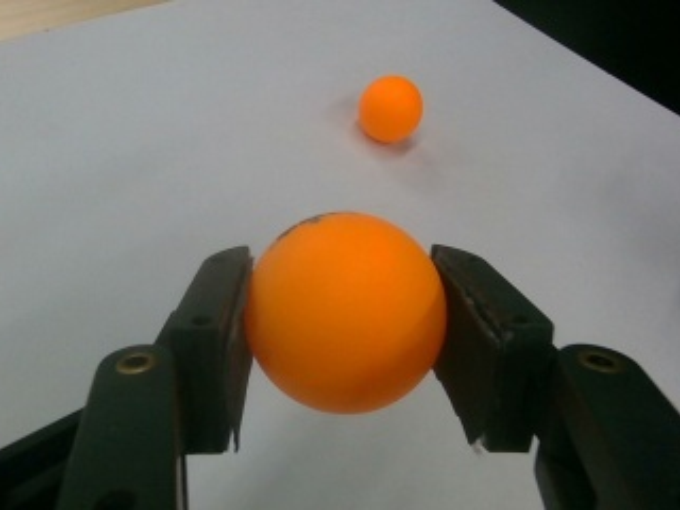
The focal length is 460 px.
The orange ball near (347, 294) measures 3 cm across.
